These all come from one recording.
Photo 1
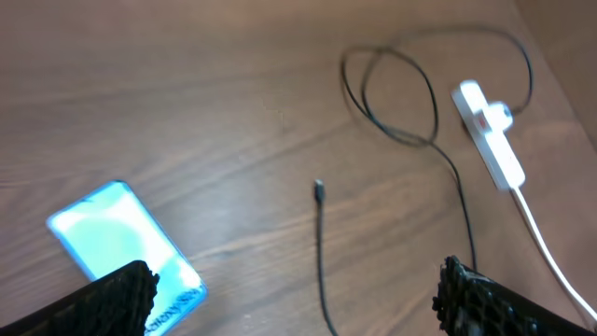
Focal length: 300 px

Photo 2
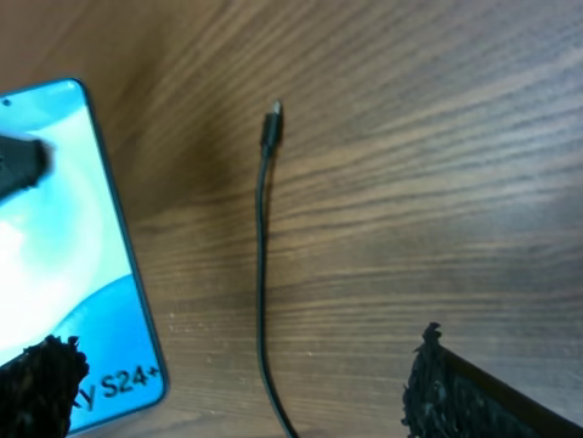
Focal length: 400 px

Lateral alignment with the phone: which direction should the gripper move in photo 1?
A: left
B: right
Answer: A
